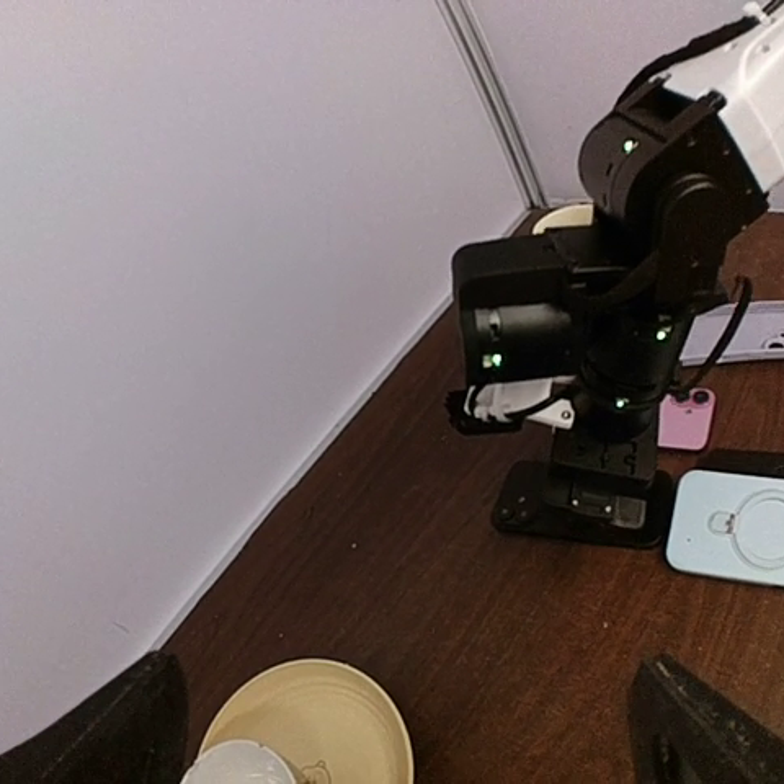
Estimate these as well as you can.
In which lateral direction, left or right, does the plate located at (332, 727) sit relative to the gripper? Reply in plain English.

Relative to the gripper, the plate is on the left.

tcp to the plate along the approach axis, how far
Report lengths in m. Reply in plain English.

The approach depth from the fingertips to the plate is about 0.18 m.

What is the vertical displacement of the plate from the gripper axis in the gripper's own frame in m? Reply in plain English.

In the gripper frame, the vertical correction needed to align with the plate is 0.29 m down.

